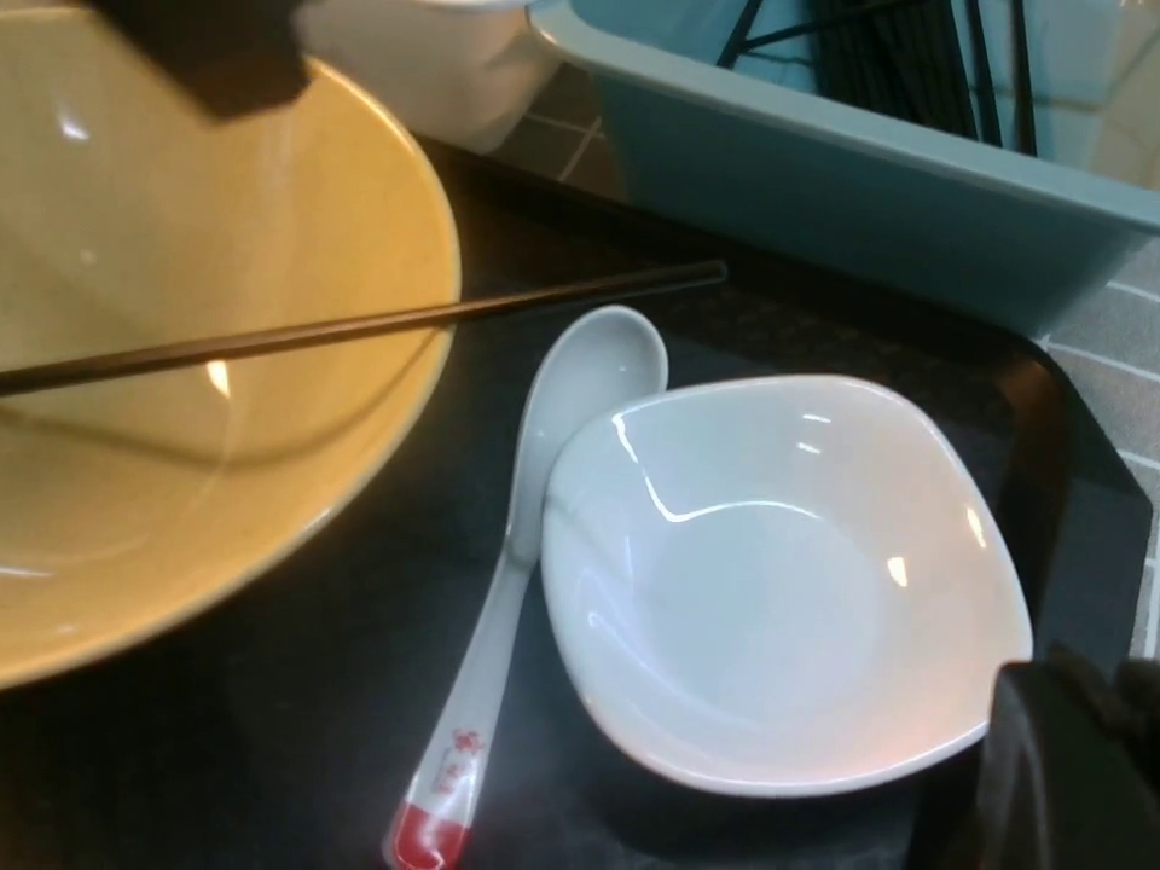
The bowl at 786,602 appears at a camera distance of 31.9cm.
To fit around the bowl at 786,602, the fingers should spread 12.5cm.
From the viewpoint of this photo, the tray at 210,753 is 29.0cm away.
